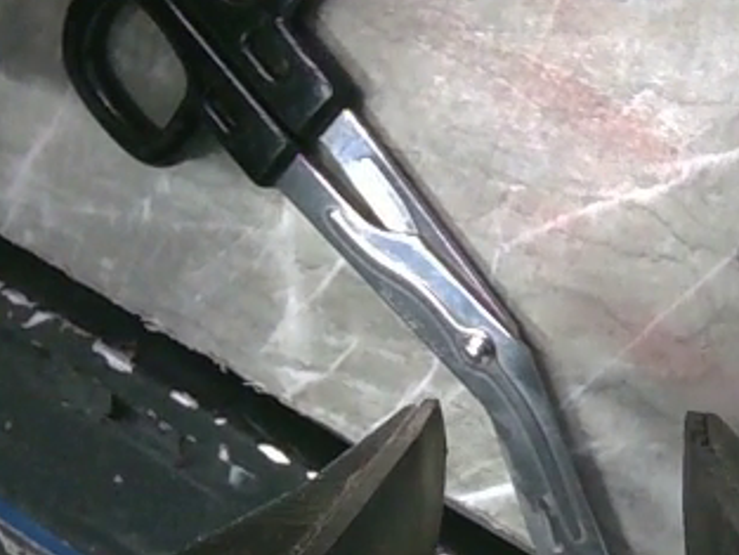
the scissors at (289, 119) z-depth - 172 mm
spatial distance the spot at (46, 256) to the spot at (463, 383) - 98 mm
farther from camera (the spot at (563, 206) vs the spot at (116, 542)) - the spot at (116, 542)
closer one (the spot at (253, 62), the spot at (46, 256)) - the spot at (253, 62)
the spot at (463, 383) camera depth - 174 mm
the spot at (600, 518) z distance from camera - 173 mm
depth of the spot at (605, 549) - 174 mm
